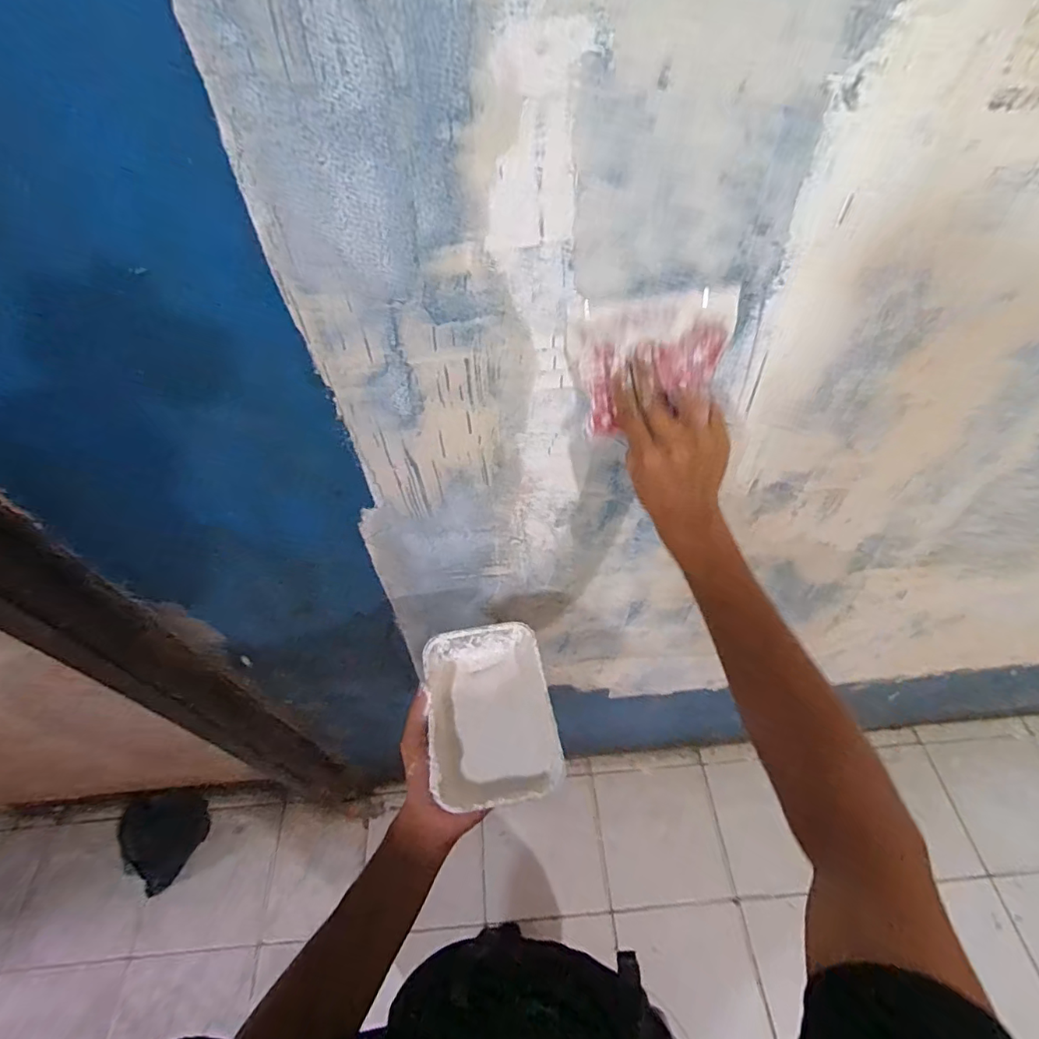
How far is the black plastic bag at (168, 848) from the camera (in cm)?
136.6
